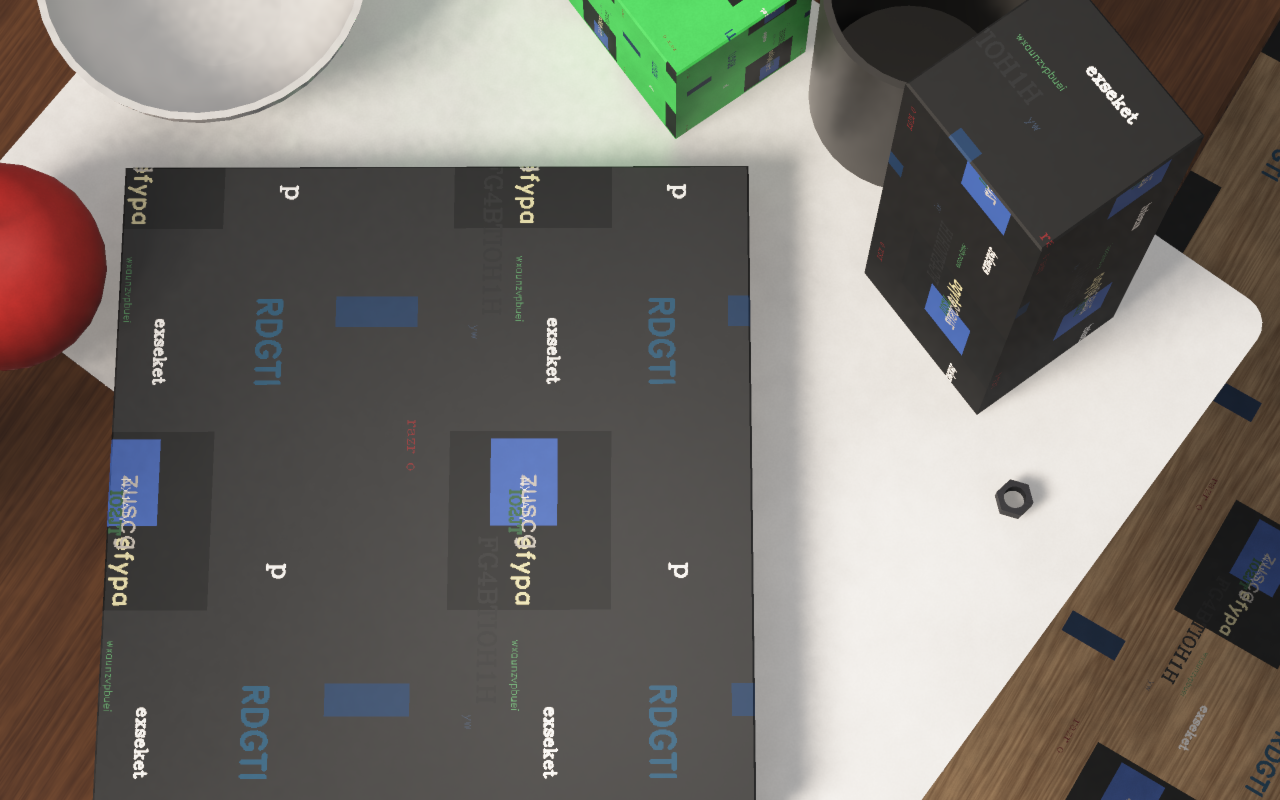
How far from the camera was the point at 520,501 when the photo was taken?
1089 millimetres

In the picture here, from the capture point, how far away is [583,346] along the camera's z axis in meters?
1.11

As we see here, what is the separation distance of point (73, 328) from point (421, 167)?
0.15m

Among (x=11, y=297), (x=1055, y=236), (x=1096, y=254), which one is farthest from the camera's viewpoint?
(x=11, y=297)

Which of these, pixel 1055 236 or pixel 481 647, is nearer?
pixel 1055 236

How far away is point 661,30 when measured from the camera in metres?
1.09

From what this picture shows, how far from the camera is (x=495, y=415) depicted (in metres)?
1.10

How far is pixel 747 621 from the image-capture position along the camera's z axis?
1.08 meters

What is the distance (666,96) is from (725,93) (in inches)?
1.27

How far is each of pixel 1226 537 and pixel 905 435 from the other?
3.247 ft

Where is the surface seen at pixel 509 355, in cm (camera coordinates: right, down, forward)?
(-5.1, -1.7, 110.5)

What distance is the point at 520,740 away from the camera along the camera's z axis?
3.490ft

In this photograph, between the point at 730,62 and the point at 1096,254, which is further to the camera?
the point at 730,62

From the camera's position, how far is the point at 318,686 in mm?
1070

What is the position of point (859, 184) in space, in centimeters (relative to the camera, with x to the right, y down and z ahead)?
(8.8, -8.7, 114.9)

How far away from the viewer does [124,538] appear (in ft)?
3.56

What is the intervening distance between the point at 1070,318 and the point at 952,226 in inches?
3.74
